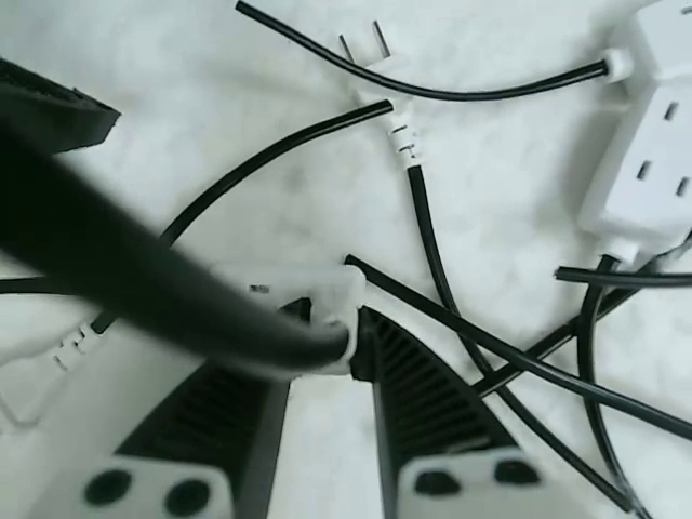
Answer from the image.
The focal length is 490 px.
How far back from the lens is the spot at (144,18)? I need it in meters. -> 0.188 m
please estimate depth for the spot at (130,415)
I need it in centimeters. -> 15.8 cm
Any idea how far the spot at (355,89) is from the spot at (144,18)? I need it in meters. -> 0.086 m
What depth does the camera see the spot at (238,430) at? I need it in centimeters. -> 8.9 cm
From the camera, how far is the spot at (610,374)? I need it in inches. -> 6.1 in
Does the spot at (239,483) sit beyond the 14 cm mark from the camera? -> no
